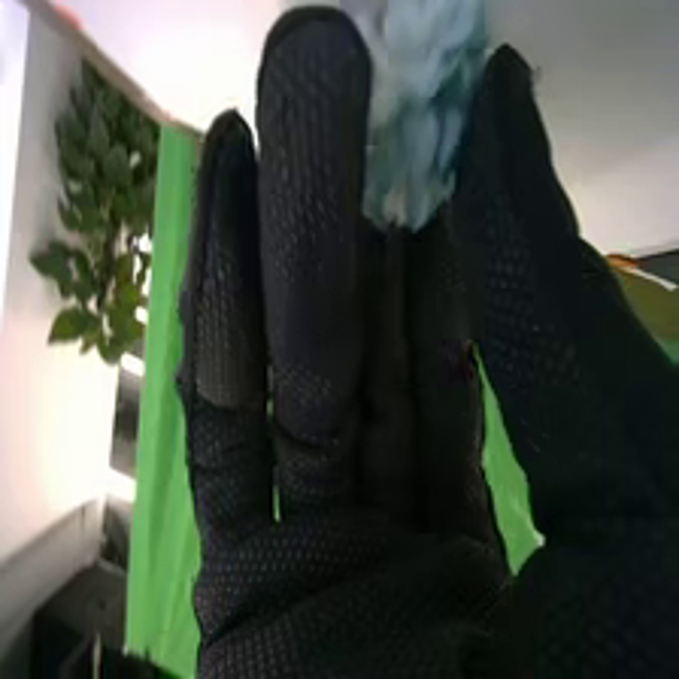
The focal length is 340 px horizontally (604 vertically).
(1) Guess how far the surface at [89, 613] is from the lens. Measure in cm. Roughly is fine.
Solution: 273 centimeters.
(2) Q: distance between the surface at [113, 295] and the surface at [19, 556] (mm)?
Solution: They're about 1270 millimeters apart.
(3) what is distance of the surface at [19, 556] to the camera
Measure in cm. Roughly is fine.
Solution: Roughly 253 centimeters.
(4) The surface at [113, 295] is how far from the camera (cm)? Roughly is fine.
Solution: Around 261 centimeters.
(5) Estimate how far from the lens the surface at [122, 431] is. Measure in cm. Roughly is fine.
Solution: Maybe 352 centimeters.
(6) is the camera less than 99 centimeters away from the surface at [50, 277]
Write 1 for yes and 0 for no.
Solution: 0
